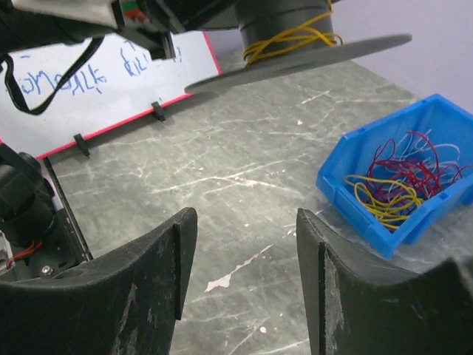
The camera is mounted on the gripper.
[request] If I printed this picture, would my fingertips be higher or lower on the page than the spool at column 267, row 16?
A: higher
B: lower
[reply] B
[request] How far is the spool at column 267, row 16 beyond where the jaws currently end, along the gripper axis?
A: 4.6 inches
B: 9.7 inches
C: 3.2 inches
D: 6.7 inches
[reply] D
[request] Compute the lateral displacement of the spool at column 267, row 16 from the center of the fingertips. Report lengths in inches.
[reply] 0.5 inches right
